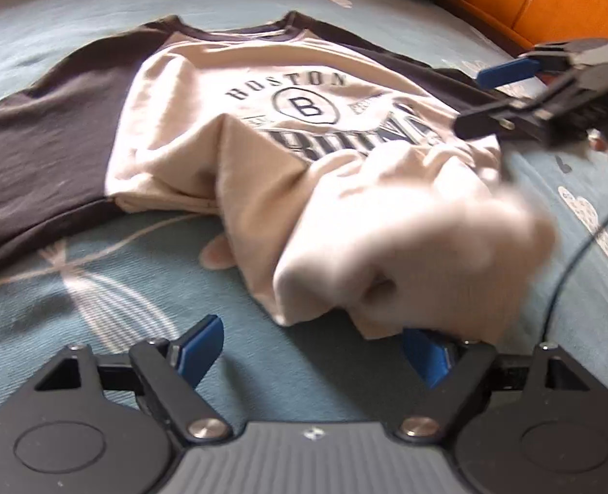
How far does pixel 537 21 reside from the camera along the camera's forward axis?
2.240 ft

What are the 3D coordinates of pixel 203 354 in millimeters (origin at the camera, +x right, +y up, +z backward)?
(-34, -37, -116)

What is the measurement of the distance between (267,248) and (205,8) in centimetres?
42.1

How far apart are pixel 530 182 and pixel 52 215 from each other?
0.446 m

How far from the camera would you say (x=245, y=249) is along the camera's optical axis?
0.176 m

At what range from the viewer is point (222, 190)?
18.0cm

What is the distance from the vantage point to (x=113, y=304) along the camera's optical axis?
15.8cm

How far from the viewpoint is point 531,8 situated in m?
0.680

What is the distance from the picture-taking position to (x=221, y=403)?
14.8cm

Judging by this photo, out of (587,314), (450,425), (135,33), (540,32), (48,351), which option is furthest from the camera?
(540,32)

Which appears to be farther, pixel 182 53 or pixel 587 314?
pixel 182 53

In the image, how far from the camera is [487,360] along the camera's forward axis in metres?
0.082

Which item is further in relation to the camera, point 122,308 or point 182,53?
point 182,53

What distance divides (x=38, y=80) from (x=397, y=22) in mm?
630

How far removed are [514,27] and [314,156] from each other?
0.935 meters

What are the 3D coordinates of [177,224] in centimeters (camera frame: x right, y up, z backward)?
(-7.2, 1.2, -19.5)

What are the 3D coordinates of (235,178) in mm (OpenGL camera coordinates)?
(-35, 35, -181)

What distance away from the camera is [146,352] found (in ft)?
0.295

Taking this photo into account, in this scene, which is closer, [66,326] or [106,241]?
[66,326]

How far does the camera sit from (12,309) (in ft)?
0.444

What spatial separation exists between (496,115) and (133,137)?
23.2cm

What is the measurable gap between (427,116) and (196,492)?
1.214 feet

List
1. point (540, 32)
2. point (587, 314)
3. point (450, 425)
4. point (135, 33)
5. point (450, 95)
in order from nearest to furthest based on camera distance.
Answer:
point (450, 425) → point (587, 314) → point (135, 33) → point (450, 95) → point (540, 32)
